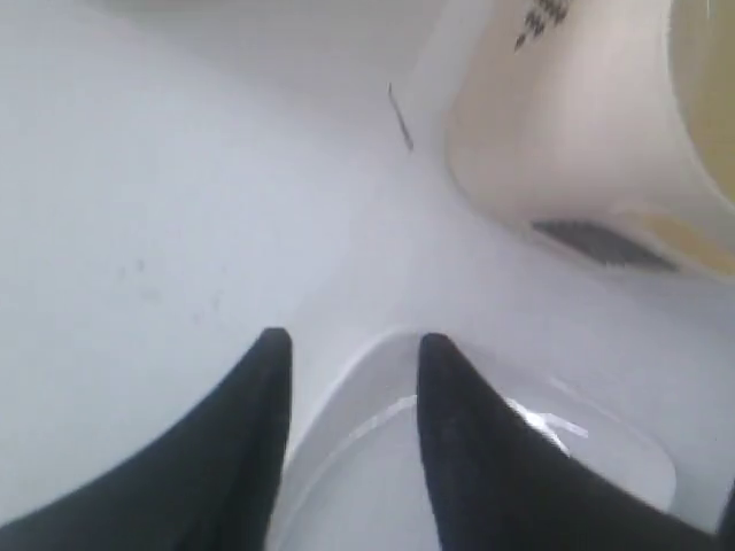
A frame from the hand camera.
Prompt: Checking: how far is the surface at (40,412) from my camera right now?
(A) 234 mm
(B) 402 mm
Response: A

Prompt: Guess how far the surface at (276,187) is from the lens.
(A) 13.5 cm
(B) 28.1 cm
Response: B

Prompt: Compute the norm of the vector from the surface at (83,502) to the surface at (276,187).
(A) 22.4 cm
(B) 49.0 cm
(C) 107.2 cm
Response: A

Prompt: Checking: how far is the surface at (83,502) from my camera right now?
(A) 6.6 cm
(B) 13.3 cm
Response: A

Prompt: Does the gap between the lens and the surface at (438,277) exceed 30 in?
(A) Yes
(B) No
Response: B

